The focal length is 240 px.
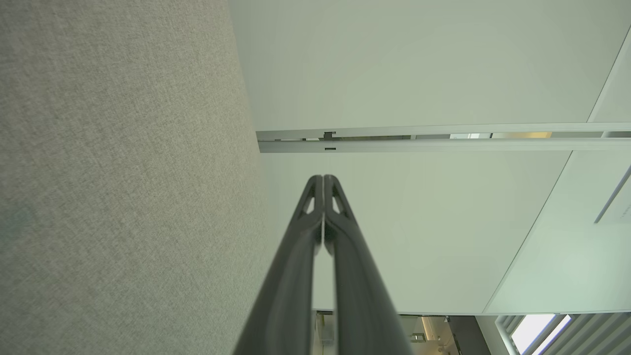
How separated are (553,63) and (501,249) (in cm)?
67.1

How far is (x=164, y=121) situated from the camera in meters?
0.203

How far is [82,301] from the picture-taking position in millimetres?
133

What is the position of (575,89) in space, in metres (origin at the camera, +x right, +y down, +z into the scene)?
(0.718, -0.214, 0.631)

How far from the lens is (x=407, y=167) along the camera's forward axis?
0.760m

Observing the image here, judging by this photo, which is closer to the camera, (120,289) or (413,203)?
(120,289)

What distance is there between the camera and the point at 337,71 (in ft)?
2.105

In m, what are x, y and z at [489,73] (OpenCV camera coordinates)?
(0.460, -0.248, 0.628)

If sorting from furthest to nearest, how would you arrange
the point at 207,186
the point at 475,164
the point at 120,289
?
the point at 475,164, the point at 207,186, the point at 120,289

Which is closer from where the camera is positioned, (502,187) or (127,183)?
(127,183)

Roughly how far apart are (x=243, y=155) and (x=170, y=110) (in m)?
0.163

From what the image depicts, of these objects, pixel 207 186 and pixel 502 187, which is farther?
pixel 502 187

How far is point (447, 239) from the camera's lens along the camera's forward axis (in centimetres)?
88.9

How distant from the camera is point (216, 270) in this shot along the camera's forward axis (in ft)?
0.905

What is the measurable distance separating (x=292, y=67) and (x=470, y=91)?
1.618ft

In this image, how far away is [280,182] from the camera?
0.830 m

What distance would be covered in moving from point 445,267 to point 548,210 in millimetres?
414

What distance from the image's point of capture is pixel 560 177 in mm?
742

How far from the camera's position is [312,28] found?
594mm

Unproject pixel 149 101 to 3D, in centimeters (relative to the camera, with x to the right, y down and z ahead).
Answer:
(-13.5, -5.2, 18.7)

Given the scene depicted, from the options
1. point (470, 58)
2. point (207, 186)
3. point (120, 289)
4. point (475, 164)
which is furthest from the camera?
point (475, 164)

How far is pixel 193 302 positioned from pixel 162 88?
20.8 cm

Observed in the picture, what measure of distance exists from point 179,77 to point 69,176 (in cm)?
13.3
